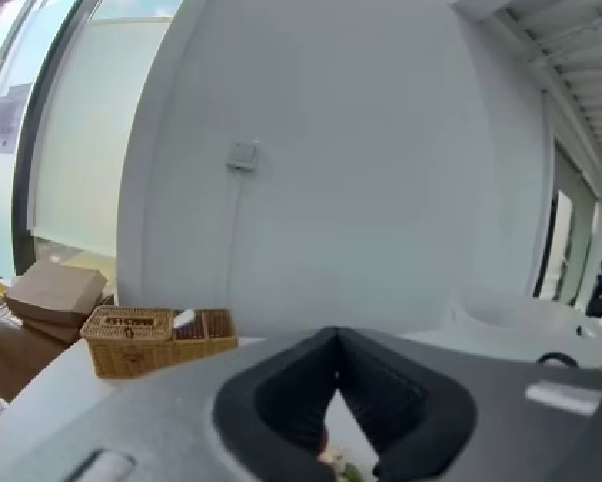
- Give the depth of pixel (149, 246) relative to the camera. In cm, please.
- Approximately 64.0 cm
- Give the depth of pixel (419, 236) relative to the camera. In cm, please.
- Approximately 82.1 cm
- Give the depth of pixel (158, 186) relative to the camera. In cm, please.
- Approximately 61.3 cm
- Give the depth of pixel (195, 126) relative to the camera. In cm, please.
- Approximately 59.9 cm
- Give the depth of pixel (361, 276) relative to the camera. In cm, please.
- Approximately 79.7 cm
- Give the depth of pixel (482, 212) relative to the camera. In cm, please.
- Approximately 88.5 cm
